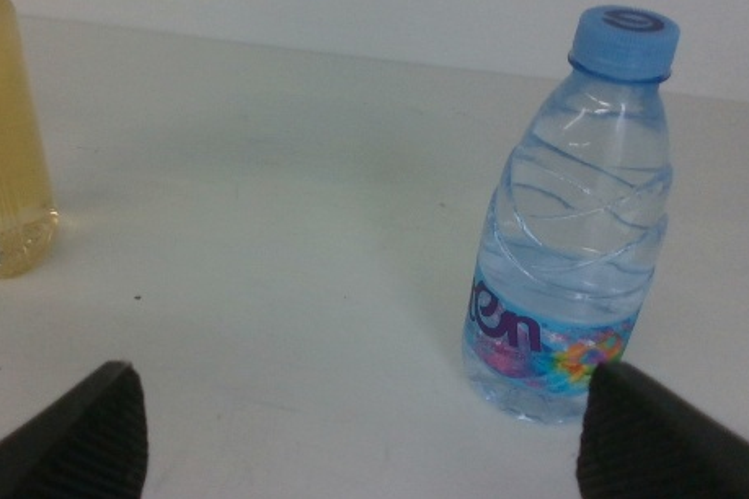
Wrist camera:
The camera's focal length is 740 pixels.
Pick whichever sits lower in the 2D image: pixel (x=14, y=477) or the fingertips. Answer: pixel (x=14, y=477)
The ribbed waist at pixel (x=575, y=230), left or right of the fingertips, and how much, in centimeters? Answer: 7.5 cm right
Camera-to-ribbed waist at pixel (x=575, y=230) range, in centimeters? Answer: 24.7 cm
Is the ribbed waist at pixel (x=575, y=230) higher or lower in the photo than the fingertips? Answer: higher
